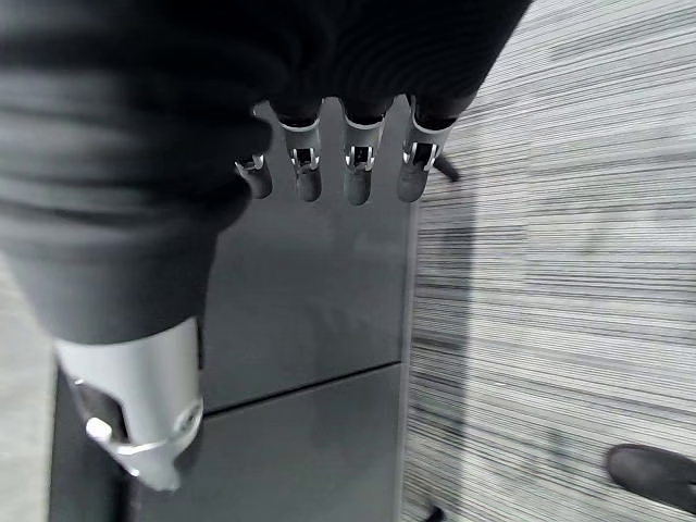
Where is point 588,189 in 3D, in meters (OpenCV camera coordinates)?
(0.421, -0.142, 0.564)

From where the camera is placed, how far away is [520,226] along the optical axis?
2.044 feet

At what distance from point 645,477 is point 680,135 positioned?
494 mm

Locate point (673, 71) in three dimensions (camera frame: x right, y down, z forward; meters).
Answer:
(0.513, -0.306, 0.504)

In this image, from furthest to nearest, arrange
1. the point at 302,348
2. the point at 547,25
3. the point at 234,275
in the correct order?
1. the point at 547,25
2. the point at 302,348
3. the point at 234,275

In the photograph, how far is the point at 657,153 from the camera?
51.3cm

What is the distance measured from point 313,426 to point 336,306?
12.2cm

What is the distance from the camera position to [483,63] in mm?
75

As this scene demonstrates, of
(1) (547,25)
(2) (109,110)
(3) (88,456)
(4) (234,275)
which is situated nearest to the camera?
(2) (109,110)

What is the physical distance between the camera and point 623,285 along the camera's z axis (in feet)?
1.73

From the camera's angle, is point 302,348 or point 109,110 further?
point 302,348

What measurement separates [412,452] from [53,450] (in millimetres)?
671

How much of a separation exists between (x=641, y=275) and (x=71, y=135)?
68.3 cm

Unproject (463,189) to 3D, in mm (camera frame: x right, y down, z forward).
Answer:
(269, -175, 696)

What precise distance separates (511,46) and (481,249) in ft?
1.28

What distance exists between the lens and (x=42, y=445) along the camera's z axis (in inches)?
7.13

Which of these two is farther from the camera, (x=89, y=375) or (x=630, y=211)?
(x=630, y=211)

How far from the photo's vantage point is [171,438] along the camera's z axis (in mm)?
75

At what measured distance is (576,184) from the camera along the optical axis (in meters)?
0.57

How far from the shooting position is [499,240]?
64.4cm

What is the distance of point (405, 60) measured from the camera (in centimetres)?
7.0

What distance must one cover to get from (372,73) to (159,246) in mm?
55
